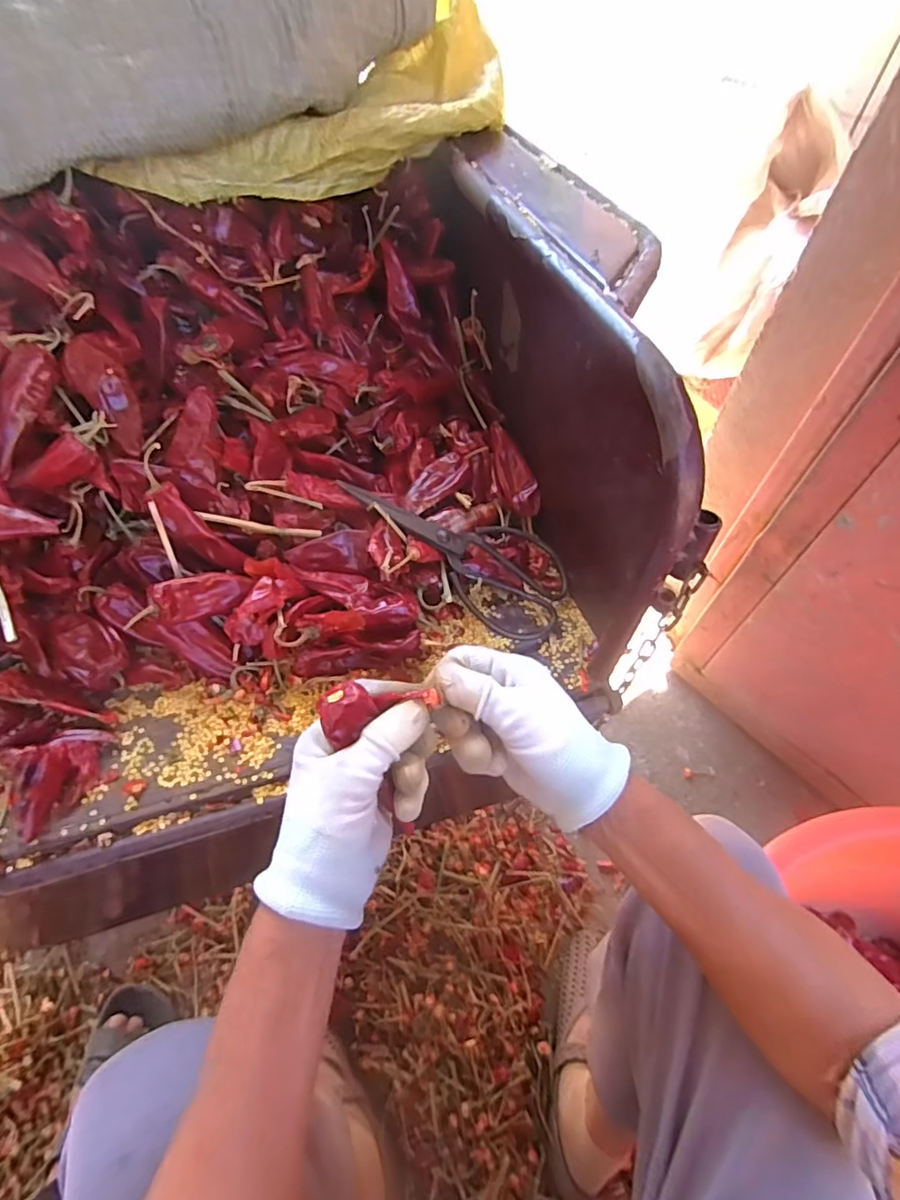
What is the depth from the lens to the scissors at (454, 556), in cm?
44.4
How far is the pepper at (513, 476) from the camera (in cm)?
48.6
